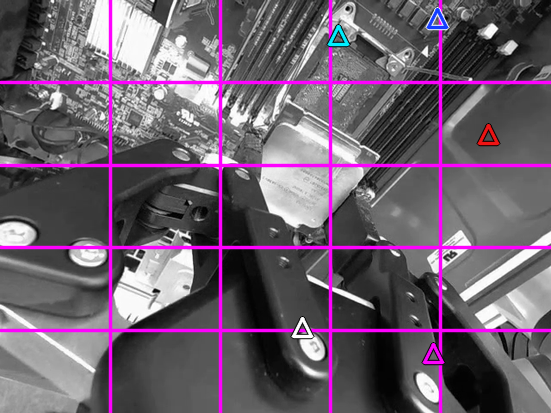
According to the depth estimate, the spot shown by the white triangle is 2.5 inches from the camera.
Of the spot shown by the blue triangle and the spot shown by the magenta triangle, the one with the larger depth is the spot shown by the blue triangle.
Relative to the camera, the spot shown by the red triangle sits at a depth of 9.4 inches.
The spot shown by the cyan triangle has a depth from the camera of 9.6 inches.
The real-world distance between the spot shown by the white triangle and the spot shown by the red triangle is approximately 9.5 inches.
